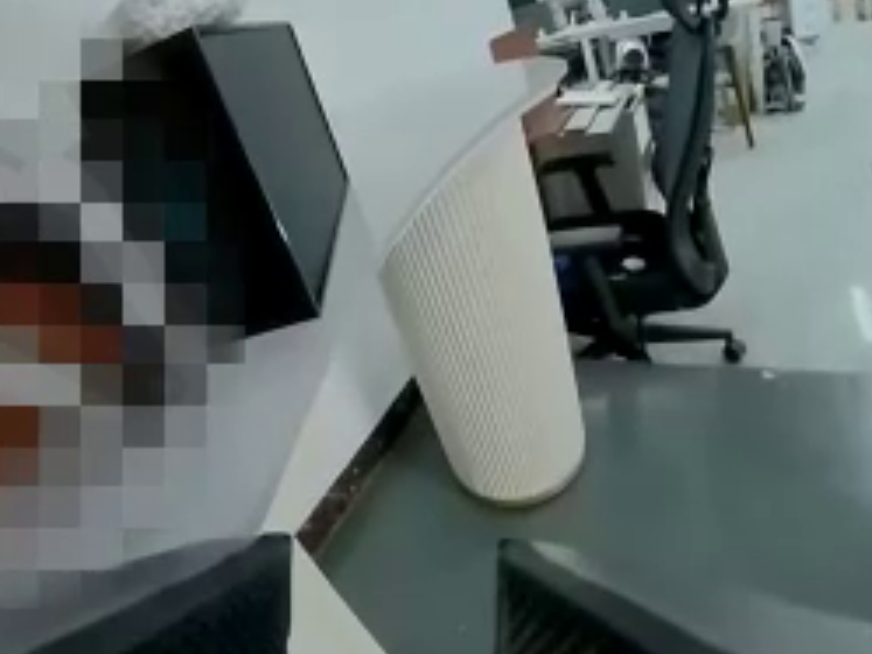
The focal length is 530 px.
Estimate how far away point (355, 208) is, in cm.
41.7
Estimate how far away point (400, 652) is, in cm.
78.5
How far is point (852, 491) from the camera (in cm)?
75.2
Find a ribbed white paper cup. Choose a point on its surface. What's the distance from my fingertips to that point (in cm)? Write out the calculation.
Where the fingertips would meet: pixel (357, 533), depth ≈ 10.7 cm
Ribbed white paper cup: pixel (492, 295), depth ≈ 76.7 cm
Ahead = object depth - fingertip depth = 76.7 - 10.7 = 66.0 cm
Right of the fingertips ≈ 15.6 cm
Down from the fingertips ≈ -3.8 cm
Straight-line distance = √(ahead² + right² + down²) = √(66.0² + 15.6² + (-3.8)²) = 67.9 cm
